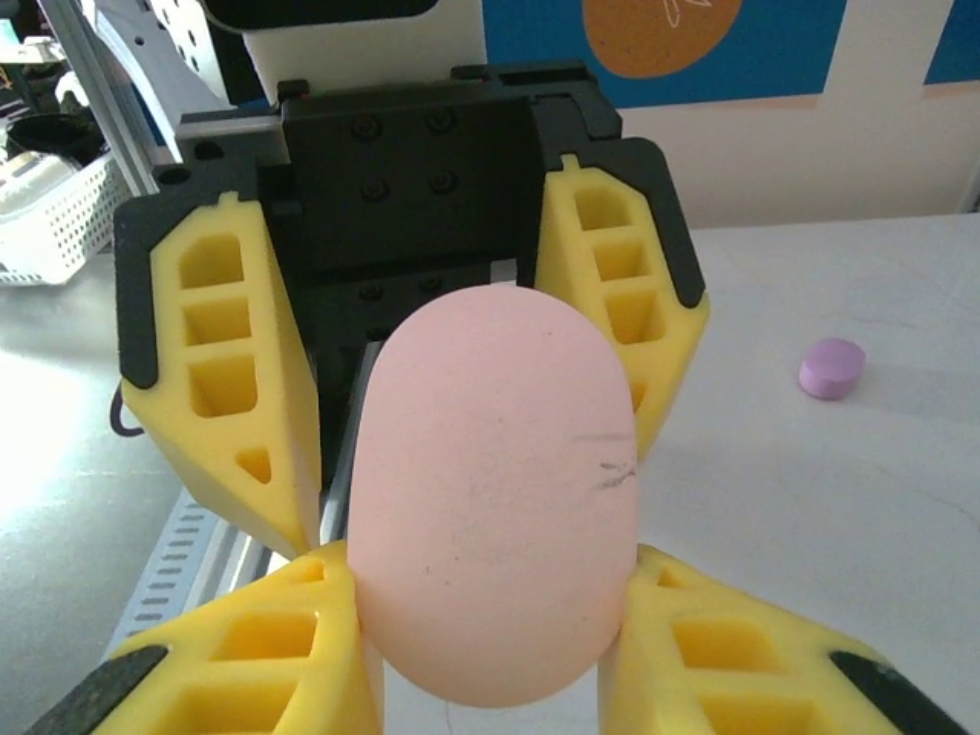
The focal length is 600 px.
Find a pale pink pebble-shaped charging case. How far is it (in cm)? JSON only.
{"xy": [492, 532], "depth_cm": 7.9}
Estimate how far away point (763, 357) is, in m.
0.530
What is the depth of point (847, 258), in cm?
64.0
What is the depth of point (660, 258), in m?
0.116
